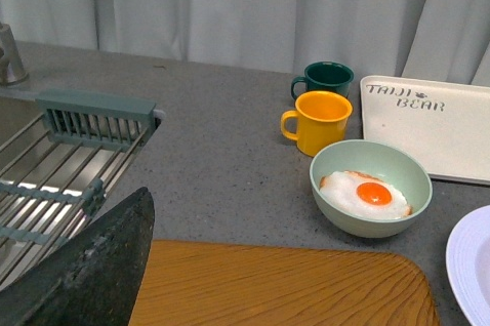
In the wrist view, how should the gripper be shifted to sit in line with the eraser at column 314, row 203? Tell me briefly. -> I don't see any eraser in this image.
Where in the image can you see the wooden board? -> column 275, row 306
